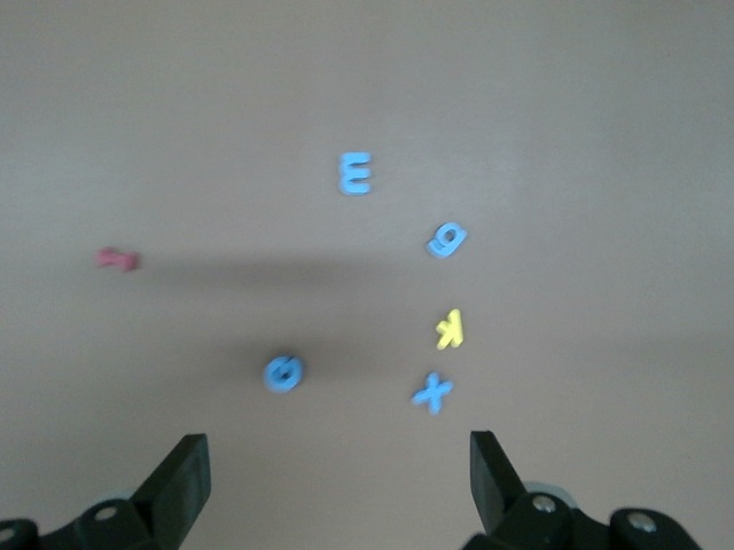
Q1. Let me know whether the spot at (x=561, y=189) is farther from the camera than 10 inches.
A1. Yes.

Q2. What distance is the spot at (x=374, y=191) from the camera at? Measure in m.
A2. 0.418 metres.

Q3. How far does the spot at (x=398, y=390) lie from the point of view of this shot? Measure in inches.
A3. 17.3 inches.

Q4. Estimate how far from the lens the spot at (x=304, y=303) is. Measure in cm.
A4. 42.8 centimetres.

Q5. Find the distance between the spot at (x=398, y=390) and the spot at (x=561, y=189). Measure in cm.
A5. 25.0 centimetres.

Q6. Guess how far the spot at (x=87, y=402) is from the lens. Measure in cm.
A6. 43.5 centimetres.

